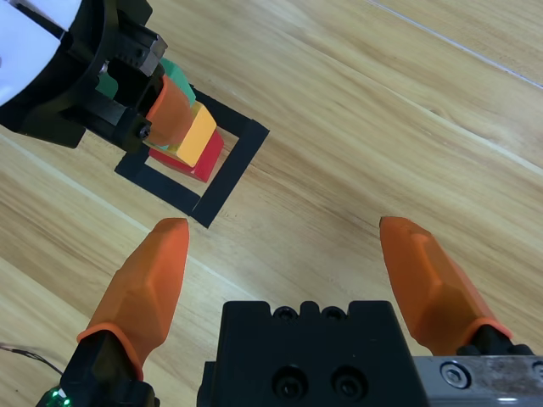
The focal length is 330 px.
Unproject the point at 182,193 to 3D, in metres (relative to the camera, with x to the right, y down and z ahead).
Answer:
(-0.078, -0.015, 0.293)

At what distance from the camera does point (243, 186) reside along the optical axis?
0.291 meters

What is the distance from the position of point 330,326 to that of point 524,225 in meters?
0.280

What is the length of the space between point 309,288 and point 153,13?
11.58 inches

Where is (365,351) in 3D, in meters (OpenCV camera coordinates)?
(0.020, 0.030, 0.071)

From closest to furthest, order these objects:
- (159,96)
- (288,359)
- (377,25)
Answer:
(288,359), (159,96), (377,25)

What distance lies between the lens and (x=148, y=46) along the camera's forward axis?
11.9 centimetres

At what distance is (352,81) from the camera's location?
29.7 cm

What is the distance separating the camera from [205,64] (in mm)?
306

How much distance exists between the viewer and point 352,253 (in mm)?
280

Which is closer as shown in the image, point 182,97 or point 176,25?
point 182,97

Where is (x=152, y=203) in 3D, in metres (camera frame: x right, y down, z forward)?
(-0.105, -0.007, 0.293)

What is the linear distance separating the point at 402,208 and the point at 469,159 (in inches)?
2.84

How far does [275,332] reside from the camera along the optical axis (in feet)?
0.248

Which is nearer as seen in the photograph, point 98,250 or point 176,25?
point 98,250

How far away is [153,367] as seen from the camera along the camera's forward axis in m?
0.276

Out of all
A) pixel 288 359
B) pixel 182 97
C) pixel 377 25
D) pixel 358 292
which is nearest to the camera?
pixel 288 359

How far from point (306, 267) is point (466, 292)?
0.188 metres

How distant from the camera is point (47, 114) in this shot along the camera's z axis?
11.2cm

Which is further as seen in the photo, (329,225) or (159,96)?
(329,225)

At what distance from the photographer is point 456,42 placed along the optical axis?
295 mm

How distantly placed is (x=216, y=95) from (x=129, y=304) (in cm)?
24.9

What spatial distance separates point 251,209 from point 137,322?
200mm
